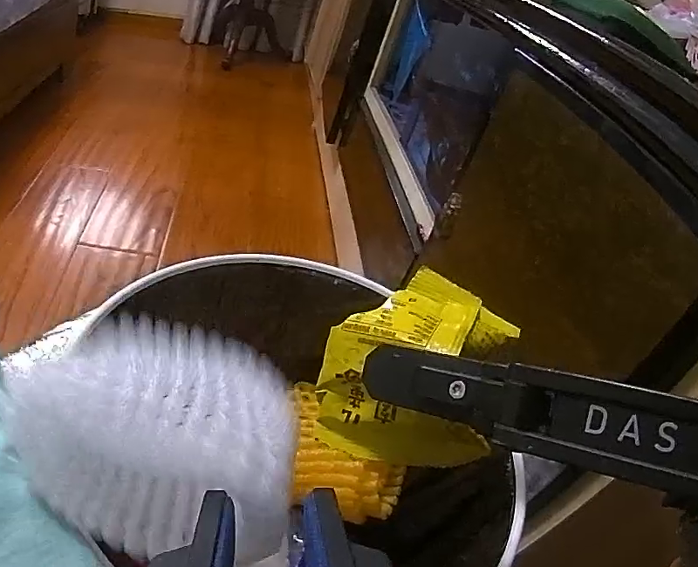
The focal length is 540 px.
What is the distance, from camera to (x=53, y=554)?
0.117 m

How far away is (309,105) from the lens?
1798 millimetres

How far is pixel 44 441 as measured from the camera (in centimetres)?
13.6

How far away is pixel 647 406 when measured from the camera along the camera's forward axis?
0.310 ft

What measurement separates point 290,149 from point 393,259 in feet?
2.714

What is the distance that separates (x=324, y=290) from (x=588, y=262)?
21.1cm

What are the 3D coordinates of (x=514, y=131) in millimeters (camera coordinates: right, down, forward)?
(160, -148, 487)

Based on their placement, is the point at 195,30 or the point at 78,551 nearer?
the point at 78,551

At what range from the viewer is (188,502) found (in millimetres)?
137

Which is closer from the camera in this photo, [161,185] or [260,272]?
[260,272]

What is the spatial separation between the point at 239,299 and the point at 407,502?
5.51 inches

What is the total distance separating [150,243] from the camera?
98.6 cm

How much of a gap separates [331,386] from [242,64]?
203.6cm

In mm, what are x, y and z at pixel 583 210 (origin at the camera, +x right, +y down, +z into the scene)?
(179, -60, 383)

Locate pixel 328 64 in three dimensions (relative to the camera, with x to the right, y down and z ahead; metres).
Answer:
(-0.042, -0.667, 1.541)

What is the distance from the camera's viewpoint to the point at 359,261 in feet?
3.143

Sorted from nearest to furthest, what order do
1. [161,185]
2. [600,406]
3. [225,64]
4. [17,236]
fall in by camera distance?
[600,406] < [17,236] < [161,185] < [225,64]

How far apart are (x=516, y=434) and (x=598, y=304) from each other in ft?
0.927

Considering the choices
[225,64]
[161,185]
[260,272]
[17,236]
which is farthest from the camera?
[225,64]

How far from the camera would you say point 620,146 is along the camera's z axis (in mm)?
347

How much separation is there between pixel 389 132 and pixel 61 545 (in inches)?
35.63

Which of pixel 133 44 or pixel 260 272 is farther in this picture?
pixel 133 44

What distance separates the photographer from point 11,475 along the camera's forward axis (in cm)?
12.8
